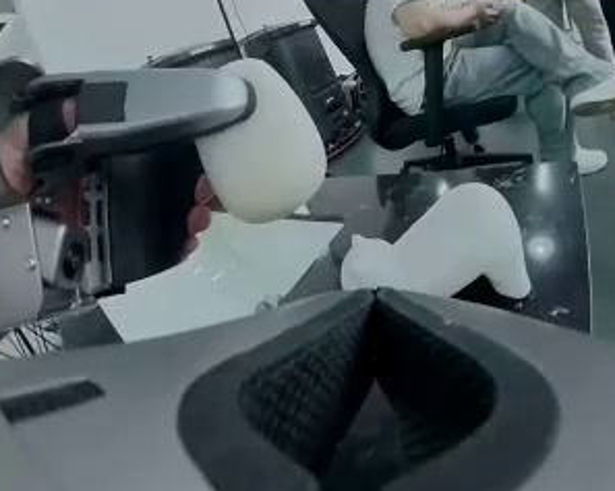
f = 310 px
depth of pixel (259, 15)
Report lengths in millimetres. 2079 millimetres.
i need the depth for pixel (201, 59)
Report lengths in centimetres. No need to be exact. 141 centimetres.
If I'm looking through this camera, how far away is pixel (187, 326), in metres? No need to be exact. 0.41 metres.
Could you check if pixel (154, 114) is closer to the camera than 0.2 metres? Yes.
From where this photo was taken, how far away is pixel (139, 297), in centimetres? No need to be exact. 53 centimetres.
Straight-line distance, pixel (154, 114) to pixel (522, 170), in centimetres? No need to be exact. 41 centimetres.
